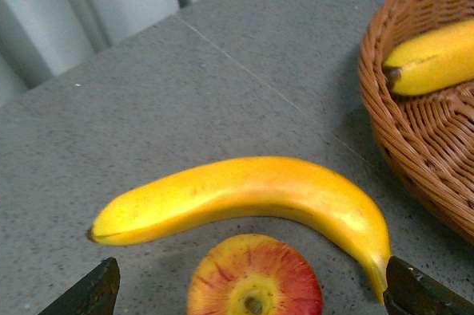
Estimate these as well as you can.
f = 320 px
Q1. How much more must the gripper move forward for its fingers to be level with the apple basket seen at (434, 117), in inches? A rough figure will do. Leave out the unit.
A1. 6

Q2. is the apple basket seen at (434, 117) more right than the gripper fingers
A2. Yes

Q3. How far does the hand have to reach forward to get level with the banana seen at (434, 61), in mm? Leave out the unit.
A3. 151

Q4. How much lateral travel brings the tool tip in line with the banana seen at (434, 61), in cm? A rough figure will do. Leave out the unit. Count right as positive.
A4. 14

